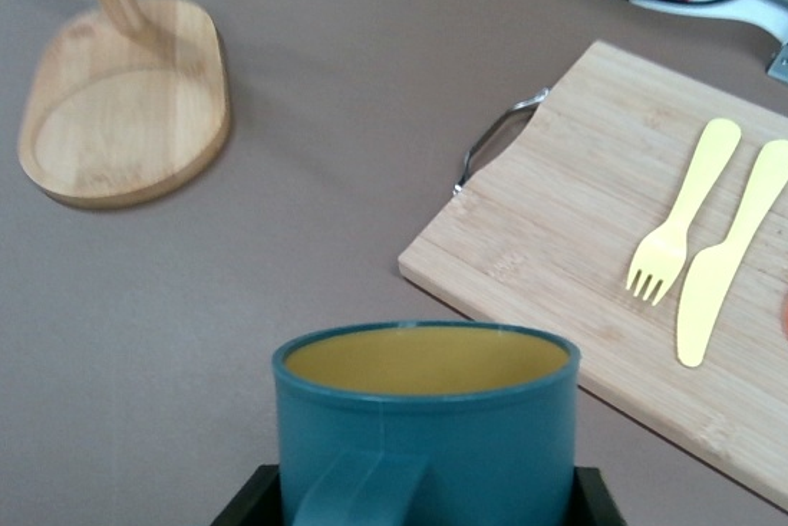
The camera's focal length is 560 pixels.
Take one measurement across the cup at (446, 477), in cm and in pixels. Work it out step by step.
Real span: about 6.7 cm
Edges: (280, 477), (571, 477)
Span in the image = 571 - 280 = 291 px
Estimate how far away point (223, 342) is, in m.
0.305
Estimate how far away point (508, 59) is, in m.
0.423
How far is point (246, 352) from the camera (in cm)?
30.1
